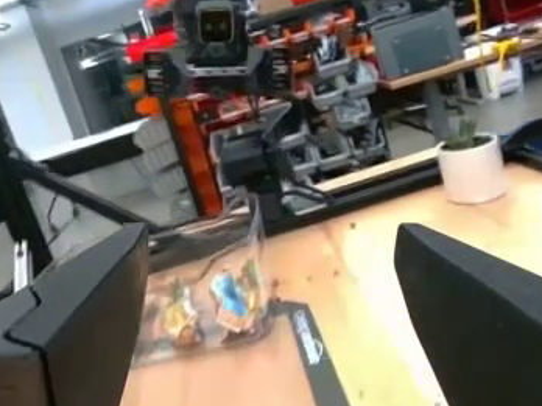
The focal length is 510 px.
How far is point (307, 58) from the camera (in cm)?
227.2
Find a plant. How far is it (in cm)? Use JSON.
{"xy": [466, 139], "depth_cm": 66.6}
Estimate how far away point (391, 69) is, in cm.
227.9
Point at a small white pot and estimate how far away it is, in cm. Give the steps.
Location: (474, 176)
Opposite edges: (468, 149), (479, 203)
Size in the image = sqrt((479 - 468)**2 + (203 - 149)**2) = 55 px
True size ~ 7.2 cm
Depth = focal length * true size / size in the image = 510 * 7.2 / 55 = 66.8 cm
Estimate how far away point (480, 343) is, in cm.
7.7
